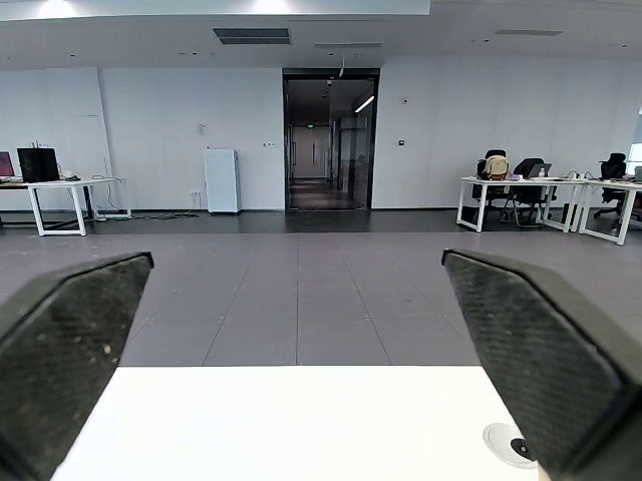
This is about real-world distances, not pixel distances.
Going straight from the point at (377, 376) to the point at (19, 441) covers 44.7 cm.
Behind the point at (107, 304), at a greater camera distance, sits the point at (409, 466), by 24.0 cm.
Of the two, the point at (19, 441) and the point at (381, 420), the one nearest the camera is the point at (19, 441).
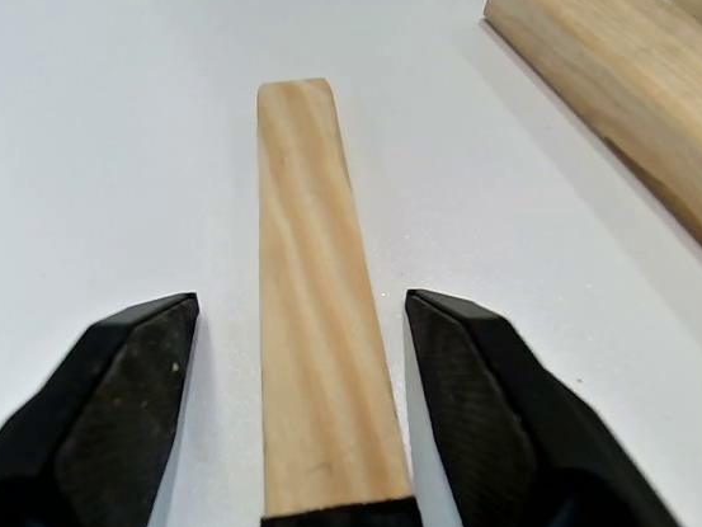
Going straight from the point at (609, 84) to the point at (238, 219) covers 13.3 cm.
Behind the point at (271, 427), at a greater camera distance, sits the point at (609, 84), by 6.8 cm.
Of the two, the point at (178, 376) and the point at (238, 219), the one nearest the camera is the point at (178, 376).
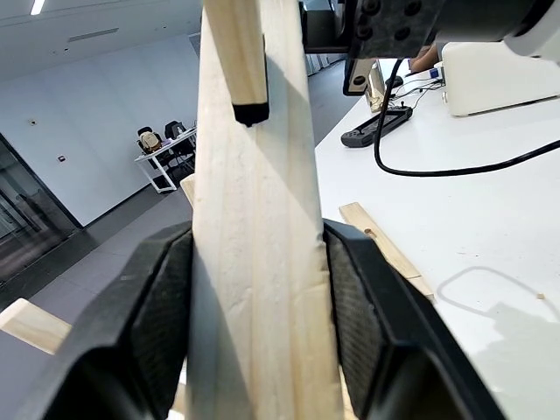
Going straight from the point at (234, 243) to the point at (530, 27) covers 20.2 cm.
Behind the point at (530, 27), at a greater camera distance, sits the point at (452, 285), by 17.5 cm.
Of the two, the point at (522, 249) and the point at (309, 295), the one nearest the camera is the point at (309, 295).
